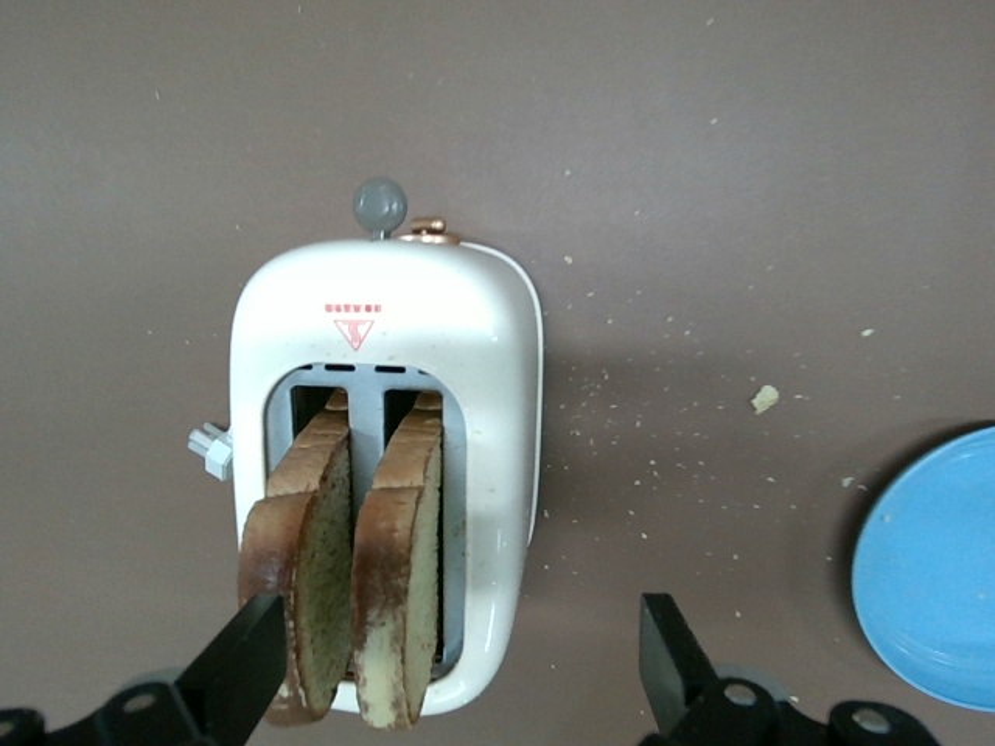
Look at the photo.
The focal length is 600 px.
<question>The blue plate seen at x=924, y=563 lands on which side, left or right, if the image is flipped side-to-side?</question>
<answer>left</answer>
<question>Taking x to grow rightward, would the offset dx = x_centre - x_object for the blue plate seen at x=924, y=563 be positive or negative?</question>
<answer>negative</answer>
